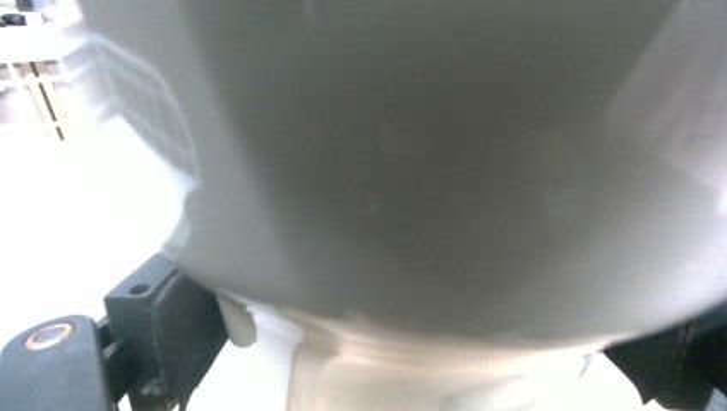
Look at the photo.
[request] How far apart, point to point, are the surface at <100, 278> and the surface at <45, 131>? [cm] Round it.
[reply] 115 centimeters
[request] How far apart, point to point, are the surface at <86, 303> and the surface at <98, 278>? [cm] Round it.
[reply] 4 centimeters
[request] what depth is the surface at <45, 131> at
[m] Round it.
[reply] 1.21 meters
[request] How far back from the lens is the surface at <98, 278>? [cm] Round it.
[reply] 41 centimeters
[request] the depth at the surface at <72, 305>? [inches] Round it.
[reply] 15 inches
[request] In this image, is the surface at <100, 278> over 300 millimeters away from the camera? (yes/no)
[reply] Yes
